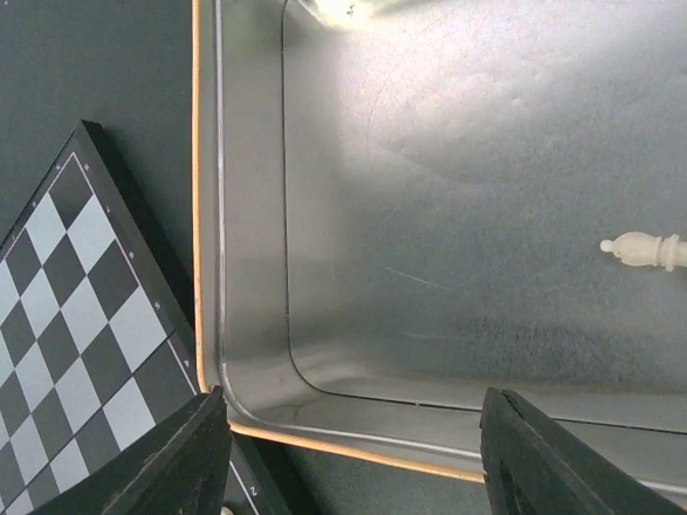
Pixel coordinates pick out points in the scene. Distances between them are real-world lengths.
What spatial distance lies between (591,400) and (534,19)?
0.126 metres

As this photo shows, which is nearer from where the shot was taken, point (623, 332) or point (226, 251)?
point (623, 332)

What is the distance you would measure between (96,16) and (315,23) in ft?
0.551

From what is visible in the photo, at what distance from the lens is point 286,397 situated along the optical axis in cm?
17.4

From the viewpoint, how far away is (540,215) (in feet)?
0.494

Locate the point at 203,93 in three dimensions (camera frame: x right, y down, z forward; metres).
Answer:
(-0.049, -0.057, 0.158)

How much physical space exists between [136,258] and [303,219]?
95mm

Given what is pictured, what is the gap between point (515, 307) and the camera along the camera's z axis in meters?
0.154

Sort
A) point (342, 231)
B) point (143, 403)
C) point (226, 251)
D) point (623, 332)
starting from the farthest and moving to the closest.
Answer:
1. point (143, 403)
2. point (342, 231)
3. point (226, 251)
4. point (623, 332)

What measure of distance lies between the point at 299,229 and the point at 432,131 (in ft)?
0.224

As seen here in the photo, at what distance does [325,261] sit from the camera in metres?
0.190

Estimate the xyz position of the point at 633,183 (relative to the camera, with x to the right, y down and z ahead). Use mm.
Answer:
(88, -23, 138)

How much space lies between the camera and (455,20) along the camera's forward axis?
0.166m

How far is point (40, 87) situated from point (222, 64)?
218 millimetres

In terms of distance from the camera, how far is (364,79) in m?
0.184

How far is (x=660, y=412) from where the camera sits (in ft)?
0.436

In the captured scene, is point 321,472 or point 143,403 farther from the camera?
point 143,403

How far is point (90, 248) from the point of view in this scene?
0.813 feet

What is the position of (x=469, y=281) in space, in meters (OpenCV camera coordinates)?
(0.045, 0.008, 0.162)

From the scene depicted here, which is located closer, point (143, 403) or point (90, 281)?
point (143, 403)

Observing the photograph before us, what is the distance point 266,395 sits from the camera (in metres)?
0.168

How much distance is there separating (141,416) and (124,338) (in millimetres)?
39

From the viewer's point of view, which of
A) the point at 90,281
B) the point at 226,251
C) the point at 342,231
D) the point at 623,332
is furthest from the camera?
the point at 90,281
